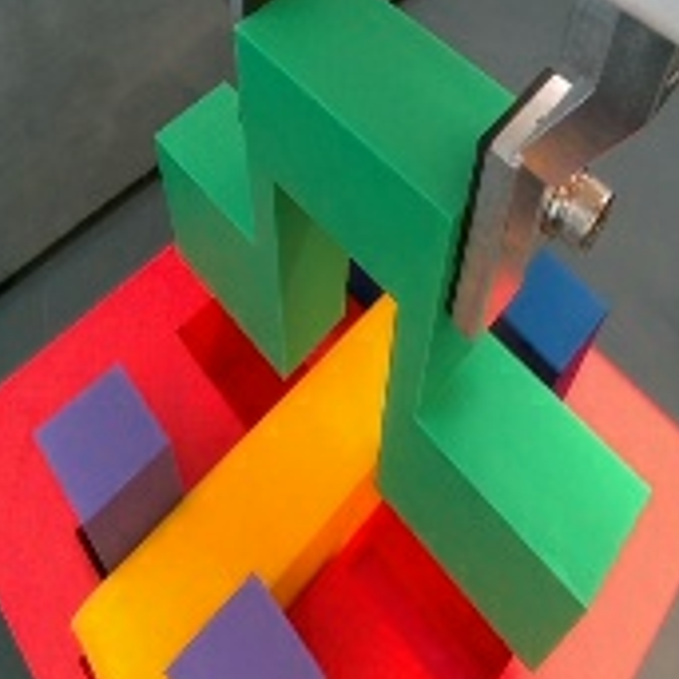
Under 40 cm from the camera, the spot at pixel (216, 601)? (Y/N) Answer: Y.
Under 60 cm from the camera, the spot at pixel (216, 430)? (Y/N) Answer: Y.
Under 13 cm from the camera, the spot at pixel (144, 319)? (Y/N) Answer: N.
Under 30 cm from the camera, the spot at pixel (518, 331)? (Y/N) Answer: Y.
